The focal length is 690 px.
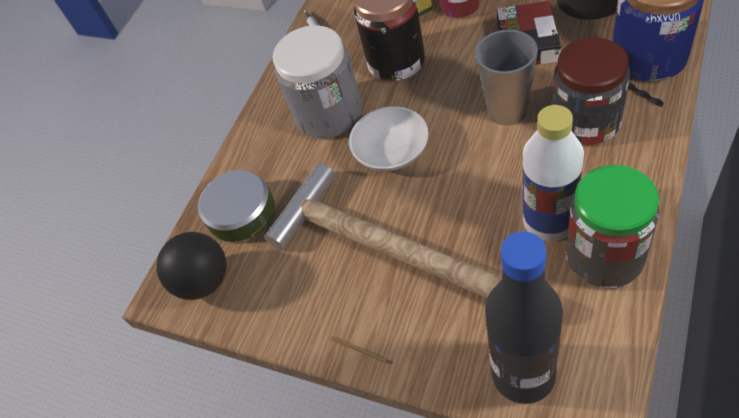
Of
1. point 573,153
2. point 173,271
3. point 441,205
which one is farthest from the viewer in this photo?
point 441,205

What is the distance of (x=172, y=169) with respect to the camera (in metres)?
2.039

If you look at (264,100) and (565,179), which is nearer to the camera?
(565,179)

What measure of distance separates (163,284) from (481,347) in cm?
33.7

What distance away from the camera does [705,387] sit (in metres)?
1.134

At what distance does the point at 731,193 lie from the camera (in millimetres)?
1280

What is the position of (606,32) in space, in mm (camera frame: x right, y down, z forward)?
(303, -225, 882)

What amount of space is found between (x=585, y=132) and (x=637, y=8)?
0.144m

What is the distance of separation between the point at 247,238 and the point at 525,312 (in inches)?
15.25

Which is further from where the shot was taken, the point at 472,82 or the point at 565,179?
the point at 472,82

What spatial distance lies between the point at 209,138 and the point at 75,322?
649 millimetres

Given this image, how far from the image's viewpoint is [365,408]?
1529 millimetres

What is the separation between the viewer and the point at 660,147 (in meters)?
0.770

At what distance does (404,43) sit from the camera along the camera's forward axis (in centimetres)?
84.9

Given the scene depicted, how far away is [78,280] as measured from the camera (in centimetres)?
187.2

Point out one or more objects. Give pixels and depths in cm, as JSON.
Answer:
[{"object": "jar", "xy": [612, 225], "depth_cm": 60.1}, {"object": "box", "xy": [535, 26], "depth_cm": 87.3}, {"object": "hammer", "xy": [370, 236], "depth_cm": 74.6}, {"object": "bowl", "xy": [389, 138], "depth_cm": 84.4}]

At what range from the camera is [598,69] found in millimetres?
719

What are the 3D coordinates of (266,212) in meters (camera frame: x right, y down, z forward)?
(-0.119, 0.004, 0.794)
